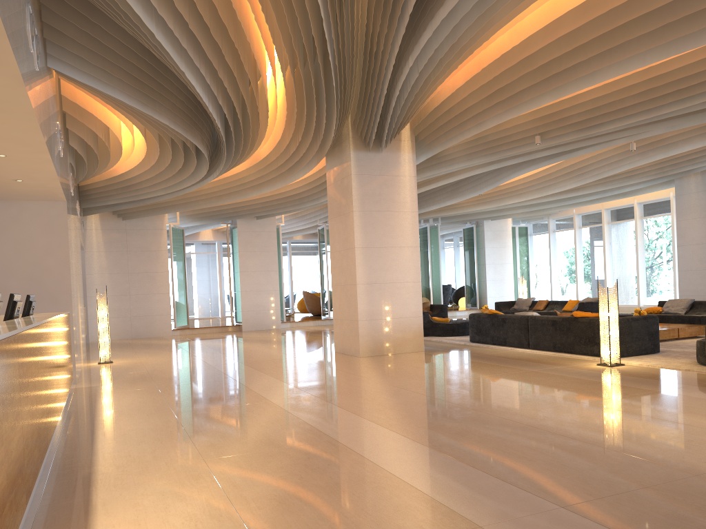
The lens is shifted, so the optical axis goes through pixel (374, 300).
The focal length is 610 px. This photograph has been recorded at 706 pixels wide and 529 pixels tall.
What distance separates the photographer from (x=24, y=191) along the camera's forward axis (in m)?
7.73

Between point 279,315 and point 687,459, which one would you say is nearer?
point 687,459

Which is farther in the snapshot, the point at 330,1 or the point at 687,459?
the point at 330,1

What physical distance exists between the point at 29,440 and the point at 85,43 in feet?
14.9

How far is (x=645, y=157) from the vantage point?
12452 millimetres

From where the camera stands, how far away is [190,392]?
24.6ft

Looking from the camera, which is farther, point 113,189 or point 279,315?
point 279,315

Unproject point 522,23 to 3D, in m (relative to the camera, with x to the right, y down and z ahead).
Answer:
(1.69, -3.14, 6.94)

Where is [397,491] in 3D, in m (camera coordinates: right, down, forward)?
(0.13, 1.10, 3.51)

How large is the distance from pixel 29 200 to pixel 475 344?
25.3 ft

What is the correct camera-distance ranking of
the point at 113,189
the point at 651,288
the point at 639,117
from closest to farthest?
the point at 639,117 < the point at 113,189 < the point at 651,288

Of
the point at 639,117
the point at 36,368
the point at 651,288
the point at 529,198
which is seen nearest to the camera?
the point at 36,368

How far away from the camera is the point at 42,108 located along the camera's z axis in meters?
5.30

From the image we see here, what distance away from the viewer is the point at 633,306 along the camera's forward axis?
19700 mm

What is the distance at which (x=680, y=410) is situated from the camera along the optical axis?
17.3 ft

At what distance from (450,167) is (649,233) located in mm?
9960

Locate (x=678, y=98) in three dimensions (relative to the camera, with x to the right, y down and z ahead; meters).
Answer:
(4.20, -2.77, 8.43)

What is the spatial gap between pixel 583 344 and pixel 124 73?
23.5 ft

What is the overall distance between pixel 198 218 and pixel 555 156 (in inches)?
469

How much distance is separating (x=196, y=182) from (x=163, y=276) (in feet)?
20.3

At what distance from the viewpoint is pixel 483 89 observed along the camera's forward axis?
27.8 ft

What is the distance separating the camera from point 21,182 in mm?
7147

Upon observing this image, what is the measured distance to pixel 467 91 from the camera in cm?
862
